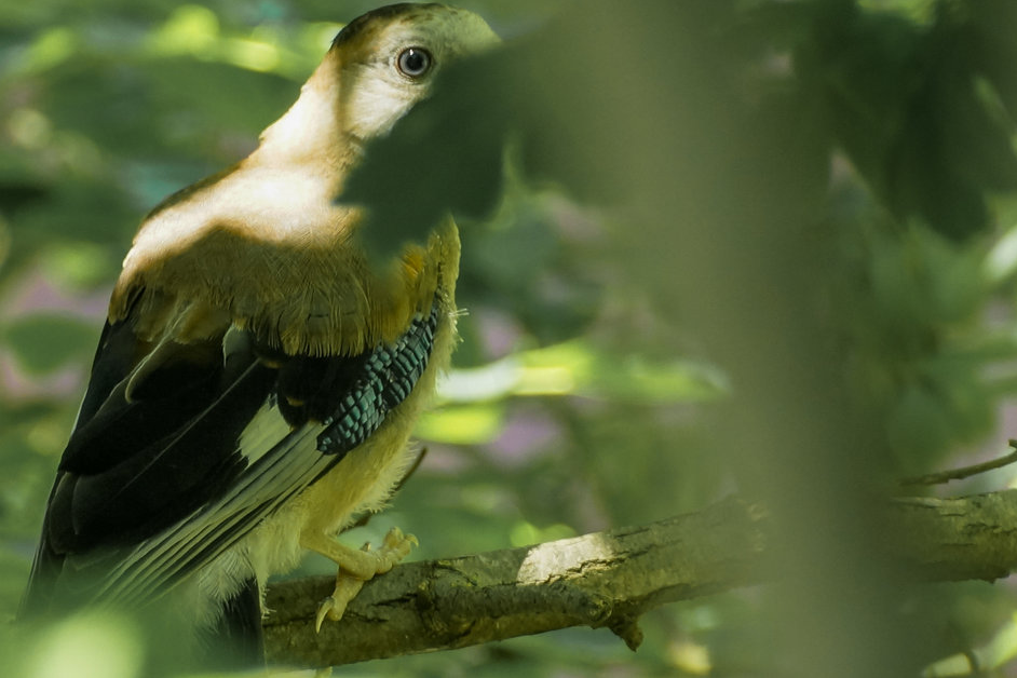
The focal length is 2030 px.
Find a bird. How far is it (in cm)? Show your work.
Position in the image: (259, 361)
Edge pixels: (139, 610), (424, 3)
Apparent size = sqrt((424 - 139)^2 + (610 - 3)^2) = 671 px
Physical size: about 19.0 cm
Depth = focal length * physical size / apparent size = 2030 * 19.0 / 671 = 57.5 cm
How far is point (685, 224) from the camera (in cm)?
31.8
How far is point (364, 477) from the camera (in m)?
0.59
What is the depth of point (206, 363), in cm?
56.1
